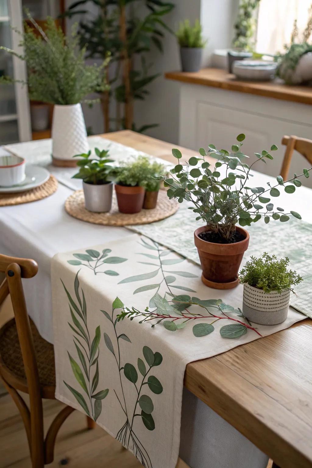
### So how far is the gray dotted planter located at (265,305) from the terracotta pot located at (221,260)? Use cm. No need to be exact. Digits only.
18

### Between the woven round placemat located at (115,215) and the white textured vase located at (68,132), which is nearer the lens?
woven round placemat

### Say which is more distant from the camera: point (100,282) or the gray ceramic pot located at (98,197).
gray ceramic pot located at (98,197)

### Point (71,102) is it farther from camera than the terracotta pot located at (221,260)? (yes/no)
yes

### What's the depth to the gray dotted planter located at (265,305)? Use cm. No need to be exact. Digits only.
168

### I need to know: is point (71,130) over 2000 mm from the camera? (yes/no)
yes

